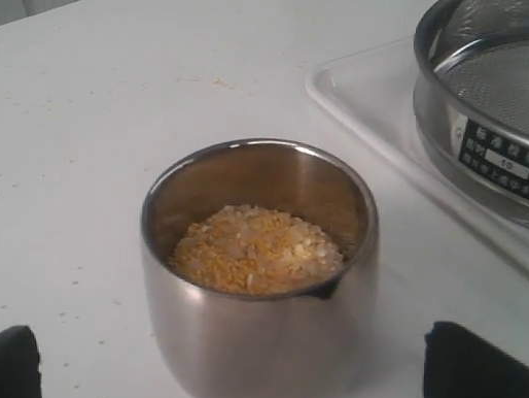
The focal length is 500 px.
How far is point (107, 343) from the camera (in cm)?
20.7
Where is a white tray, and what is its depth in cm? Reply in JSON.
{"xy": [364, 88], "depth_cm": 32.9}
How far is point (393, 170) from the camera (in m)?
0.27
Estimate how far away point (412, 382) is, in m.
0.19
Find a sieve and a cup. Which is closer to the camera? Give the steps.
Sieve: pixel (486, 52), depth ≈ 33.4 cm
Cup: pixel (261, 360), depth ≈ 14.3 cm
Comparison: 14.3 < 33.4
Answer: cup
